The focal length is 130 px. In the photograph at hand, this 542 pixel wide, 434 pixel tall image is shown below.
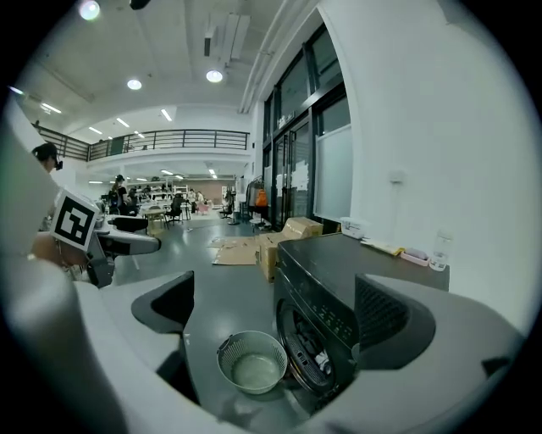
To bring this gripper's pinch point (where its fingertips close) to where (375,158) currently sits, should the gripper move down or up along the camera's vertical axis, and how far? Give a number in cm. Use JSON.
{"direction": "up", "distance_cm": 47.5}

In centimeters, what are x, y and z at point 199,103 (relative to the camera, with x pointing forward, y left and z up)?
(356.6, 271.0, 418.6)

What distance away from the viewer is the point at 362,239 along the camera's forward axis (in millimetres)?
584

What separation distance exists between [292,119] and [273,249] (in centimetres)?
235.8

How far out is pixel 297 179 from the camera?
2.326m

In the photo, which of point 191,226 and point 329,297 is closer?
point 329,297

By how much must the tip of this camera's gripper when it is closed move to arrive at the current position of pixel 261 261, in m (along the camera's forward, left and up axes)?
(1.596, 0.129, -0.595)

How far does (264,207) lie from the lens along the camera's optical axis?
10.758 feet

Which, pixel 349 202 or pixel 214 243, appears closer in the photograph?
pixel 349 202

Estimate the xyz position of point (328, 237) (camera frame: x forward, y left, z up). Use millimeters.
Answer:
(636, -300, -122)

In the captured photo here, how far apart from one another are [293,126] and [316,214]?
71.48 inches

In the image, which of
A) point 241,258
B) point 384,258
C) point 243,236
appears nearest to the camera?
point 384,258

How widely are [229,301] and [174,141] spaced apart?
210.86 inches

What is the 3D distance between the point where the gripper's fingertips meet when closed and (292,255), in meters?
0.367

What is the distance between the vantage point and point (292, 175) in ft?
8.168

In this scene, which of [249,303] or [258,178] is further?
[258,178]

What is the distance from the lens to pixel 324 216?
1799 millimetres

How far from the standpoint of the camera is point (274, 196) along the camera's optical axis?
334.2 cm

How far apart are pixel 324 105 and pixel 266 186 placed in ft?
8.711

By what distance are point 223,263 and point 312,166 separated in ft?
6.563

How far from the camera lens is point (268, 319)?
3.028 feet

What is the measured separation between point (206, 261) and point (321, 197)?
6.569 ft

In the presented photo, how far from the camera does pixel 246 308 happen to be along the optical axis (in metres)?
1.038

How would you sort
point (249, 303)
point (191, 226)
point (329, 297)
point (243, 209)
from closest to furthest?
1. point (329, 297)
2. point (249, 303)
3. point (191, 226)
4. point (243, 209)

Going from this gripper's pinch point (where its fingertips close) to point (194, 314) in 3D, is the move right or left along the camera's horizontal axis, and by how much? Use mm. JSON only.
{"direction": "left", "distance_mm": 683}

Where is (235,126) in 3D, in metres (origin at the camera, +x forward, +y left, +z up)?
(4.314, 1.400, 3.405)

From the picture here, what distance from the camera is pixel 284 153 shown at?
2.643 m
